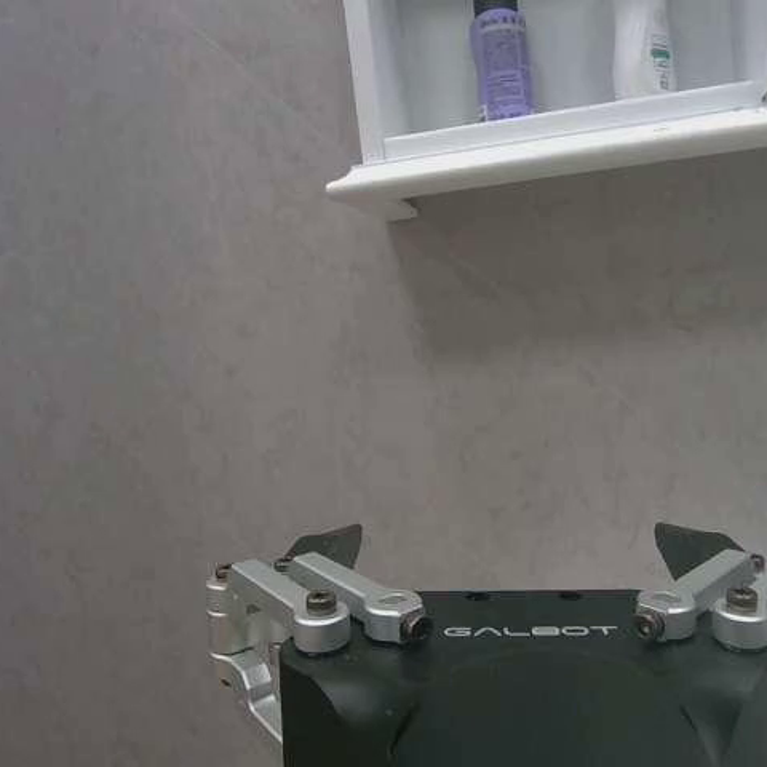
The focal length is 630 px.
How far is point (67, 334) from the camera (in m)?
0.59
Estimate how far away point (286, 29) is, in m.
0.52
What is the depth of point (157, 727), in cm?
64.8
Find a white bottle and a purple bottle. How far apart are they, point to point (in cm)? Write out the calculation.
White bottle: pixel (643, 51), depth ~ 42.5 cm
Purple bottle: pixel (497, 27), depth ~ 44.7 cm
Offset in the image plane ~ 10.2 cm
Depth offset = 44.7 - 42.5 = 2.2 cm
Straight-line distance = sqrt(offset in the image plane**2 + depth offset**2) = sqrt(10.2**2 + 2.2**2) = 10.4 cm
